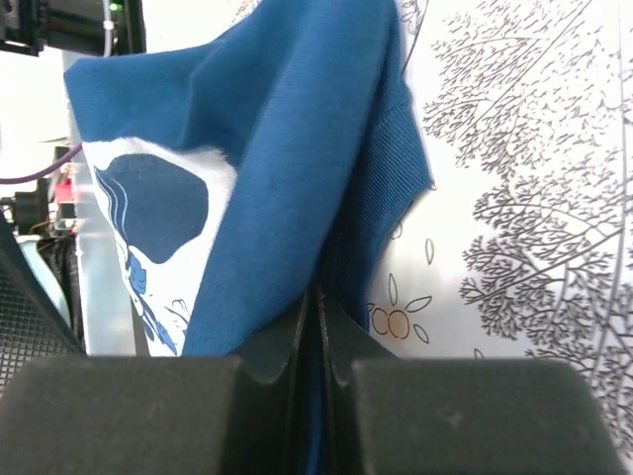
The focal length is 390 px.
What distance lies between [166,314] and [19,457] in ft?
0.595

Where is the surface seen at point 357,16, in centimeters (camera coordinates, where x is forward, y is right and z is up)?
(11.2, 1.2, 6.6)

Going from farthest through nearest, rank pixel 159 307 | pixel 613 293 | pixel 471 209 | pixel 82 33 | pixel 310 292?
pixel 82 33 > pixel 159 307 > pixel 310 292 > pixel 471 209 > pixel 613 293

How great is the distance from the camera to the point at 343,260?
13.7cm

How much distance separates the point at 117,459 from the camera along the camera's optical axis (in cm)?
2.9

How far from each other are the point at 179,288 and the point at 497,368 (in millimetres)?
173

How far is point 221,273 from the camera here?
119 mm

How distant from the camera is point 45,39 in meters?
0.329

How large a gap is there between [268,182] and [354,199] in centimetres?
3.2

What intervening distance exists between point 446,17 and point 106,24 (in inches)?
13.72

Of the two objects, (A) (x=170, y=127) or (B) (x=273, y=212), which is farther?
(A) (x=170, y=127)

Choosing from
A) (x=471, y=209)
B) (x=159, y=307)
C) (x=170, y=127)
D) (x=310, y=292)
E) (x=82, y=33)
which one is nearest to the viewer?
(x=471, y=209)

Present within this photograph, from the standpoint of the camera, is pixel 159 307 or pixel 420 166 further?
pixel 159 307

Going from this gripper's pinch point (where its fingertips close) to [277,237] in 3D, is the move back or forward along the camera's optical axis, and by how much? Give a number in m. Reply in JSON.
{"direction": "back", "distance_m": 0.036}

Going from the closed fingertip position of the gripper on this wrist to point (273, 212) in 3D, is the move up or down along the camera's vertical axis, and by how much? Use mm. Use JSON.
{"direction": "up", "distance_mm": 28}

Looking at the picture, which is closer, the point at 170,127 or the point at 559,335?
the point at 559,335

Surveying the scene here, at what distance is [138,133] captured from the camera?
0.552ft

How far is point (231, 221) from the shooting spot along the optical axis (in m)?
0.120

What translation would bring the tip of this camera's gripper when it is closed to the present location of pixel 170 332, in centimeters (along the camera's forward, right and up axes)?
(5.7, -7.7, -2.9)

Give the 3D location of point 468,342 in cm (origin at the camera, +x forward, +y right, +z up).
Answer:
(10.8, 4.2, -2.8)

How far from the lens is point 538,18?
8.8cm

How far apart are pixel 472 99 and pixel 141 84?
13.3 centimetres

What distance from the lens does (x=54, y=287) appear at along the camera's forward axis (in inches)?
36.16

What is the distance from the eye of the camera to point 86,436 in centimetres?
3.0

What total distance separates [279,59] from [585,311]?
12.6 cm

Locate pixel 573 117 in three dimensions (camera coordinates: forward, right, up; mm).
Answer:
(84, 56, 27)

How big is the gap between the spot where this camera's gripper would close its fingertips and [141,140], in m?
0.101
